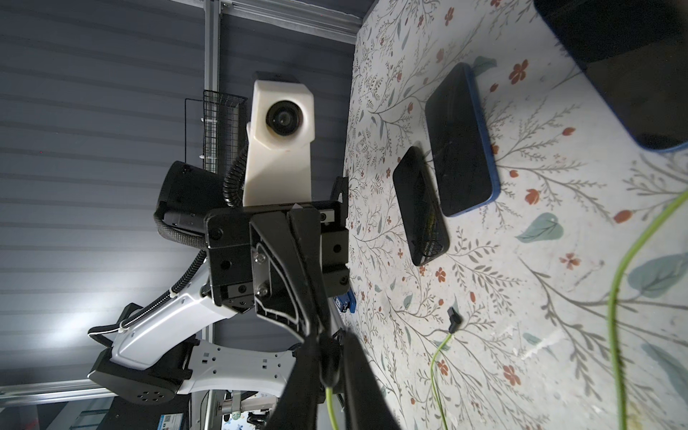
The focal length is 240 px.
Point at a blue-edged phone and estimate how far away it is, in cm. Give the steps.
Pixel: (457, 129)
Edges: (449, 72), (472, 209)
Apparent size = √((472 − 449)² + (209 − 72)²) = 139 px
Physical size ≈ 14.6 cm
Distance from the camera = focal length × physical size ÷ apparent size = 240 × 14.6 ÷ 139 = 25.2 cm
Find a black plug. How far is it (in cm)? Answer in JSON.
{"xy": [455, 320], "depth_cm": 25.1}
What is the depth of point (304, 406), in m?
0.06
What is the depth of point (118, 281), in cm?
66.5
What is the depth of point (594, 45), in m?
0.15
